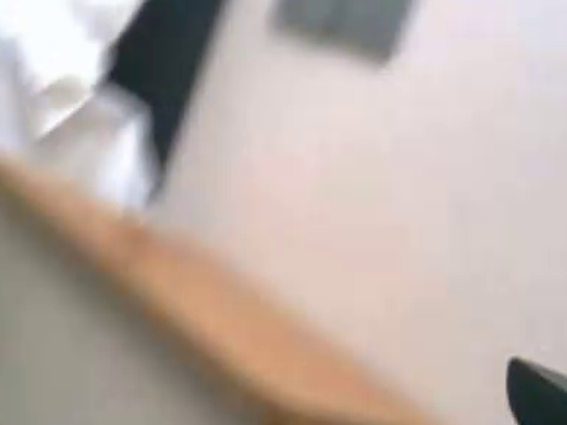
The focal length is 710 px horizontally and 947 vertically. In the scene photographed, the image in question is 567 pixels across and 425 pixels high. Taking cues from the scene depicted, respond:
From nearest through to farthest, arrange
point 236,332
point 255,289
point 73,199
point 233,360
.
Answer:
point 233,360, point 236,332, point 73,199, point 255,289

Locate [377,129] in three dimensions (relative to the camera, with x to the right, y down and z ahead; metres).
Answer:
(0.098, -0.066, 0.820)

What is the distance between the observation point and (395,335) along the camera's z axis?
0.762m

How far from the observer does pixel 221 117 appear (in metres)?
0.949

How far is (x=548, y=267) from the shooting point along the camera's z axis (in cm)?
69.7

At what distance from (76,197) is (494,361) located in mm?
426

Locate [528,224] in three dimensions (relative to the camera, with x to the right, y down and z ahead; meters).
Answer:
(0.224, 0.011, 0.714)

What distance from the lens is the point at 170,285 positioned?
1.834 ft

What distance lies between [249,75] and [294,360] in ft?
1.392

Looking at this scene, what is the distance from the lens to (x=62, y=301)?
1.831 ft

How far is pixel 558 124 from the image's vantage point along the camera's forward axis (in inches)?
28.27

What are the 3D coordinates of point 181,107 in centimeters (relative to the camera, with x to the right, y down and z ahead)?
(-14.0, -10.6, 97.4)

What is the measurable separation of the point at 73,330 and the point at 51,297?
0.037 metres

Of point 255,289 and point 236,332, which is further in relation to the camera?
point 255,289

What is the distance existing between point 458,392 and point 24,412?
41.3cm

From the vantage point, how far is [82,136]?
843 millimetres

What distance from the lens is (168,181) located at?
979mm

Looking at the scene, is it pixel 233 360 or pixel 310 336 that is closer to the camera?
pixel 233 360

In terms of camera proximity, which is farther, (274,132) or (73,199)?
(274,132)

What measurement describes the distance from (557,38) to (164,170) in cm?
49.0

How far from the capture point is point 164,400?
483mm

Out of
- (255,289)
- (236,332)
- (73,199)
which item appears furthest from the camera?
(255,289)

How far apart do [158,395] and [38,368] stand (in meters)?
0.138
